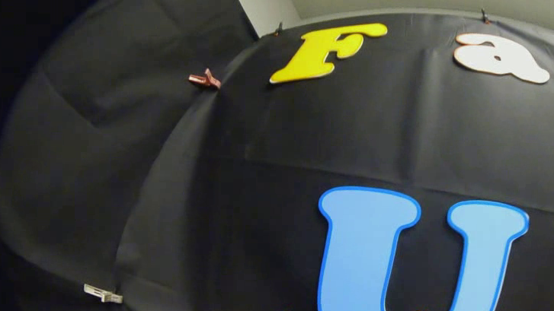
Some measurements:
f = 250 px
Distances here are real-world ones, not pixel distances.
Please compute the straight-line distance between point x=147, y=236 and point x=487, y=53. Say it as you would aloud.
Answer: Thirty-eight inches
distance from camera to point x=273, y=278? Say it as you would aloud.
Answer: Fourteen inches
point x=491, y=60 vs point x=444, y=239, which is further away
Answer: Point x=491, y=60
Length of the straight line joining point x=273, y=278 and point x=481, y=58? Say it as you would aloud.
Answer: Twenty-seven inches
Is point x=487, y=53 more than 6.6 inches from where the picture was taken? (yes/no)
Answer: Yes
Distance from camera to point x=147, y=236 minus distance to point x=481, y=58: what is it? Say it as you would aloud.
Answer: Six inches
How far is point x=491, y=60 to point x=444, y=239? Say it as you would aloud.
Answer: Nineteen inches
